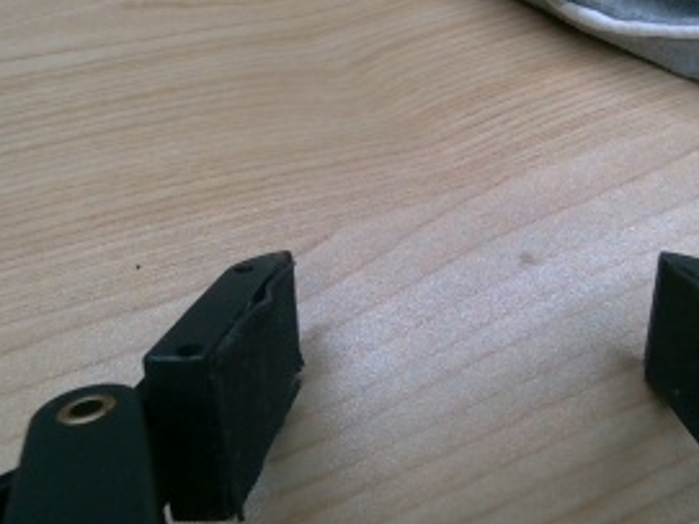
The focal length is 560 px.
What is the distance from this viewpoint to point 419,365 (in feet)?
0.34

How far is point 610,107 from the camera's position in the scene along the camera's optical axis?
0.431 ft

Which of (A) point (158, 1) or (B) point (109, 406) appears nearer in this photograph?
(B) point (109, 406)

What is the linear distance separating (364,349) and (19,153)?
98 millimetres

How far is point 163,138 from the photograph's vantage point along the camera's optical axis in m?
0.14

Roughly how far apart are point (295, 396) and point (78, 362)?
43mm

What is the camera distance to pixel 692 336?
2.95 inches

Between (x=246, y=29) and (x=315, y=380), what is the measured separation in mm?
103

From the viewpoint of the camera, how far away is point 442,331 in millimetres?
108

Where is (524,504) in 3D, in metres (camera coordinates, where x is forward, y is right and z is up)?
(0.091, 0.030, -0.041)

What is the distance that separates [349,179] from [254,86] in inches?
1.57

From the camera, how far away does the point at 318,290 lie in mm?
115

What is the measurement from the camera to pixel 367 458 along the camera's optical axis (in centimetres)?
9.8

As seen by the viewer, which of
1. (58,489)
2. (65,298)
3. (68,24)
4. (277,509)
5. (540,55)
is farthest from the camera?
(68,24)

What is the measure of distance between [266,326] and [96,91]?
0.336ft

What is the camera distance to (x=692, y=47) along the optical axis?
0.13 metres

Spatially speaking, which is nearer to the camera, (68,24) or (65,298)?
(65,298)

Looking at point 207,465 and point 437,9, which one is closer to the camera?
point 207,465

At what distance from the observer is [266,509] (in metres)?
0.10

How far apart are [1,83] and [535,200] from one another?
0.14m

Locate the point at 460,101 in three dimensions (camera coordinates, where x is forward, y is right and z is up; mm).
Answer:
(137, 28, 40)

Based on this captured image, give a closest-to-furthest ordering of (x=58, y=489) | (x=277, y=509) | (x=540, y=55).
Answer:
1. (x=58, y=489)
2. (x=277, y=509)
3. (x=540, y=55)

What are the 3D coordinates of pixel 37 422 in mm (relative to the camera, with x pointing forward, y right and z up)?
(66, -34, -18)
